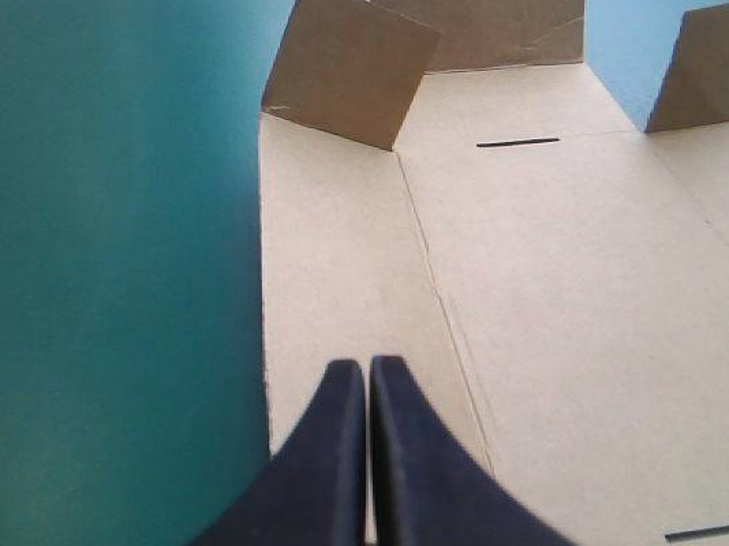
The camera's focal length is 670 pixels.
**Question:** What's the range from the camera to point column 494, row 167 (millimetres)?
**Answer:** 462 millimetres

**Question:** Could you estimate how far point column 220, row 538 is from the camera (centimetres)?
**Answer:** 6.9 centimetres

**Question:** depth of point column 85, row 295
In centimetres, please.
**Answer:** 38.0 centimetres

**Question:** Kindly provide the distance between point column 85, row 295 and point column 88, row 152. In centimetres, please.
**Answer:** 14.8 centimetres

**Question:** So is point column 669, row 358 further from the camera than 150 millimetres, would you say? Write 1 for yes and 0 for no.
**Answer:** 1

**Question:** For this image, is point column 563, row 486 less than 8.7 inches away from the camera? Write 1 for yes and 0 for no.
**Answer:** 0

